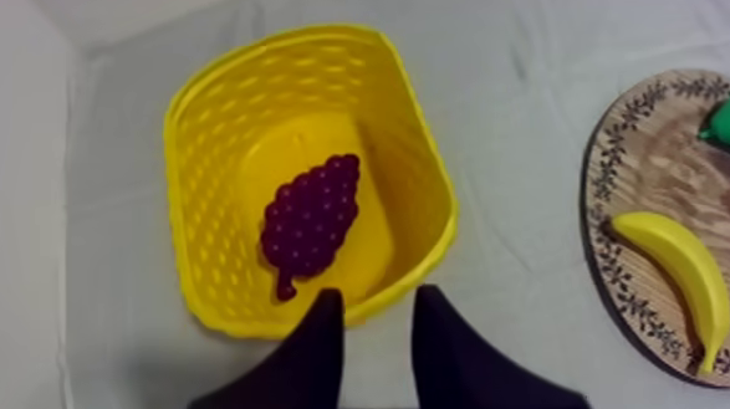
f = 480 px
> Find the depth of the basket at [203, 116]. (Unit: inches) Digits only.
16
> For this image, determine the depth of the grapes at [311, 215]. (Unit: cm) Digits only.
39
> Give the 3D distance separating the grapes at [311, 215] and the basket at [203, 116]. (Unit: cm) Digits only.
13
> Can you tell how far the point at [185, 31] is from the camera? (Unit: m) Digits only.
0.55
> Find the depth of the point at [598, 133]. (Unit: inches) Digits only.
16
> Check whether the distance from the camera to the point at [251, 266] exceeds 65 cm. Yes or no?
no
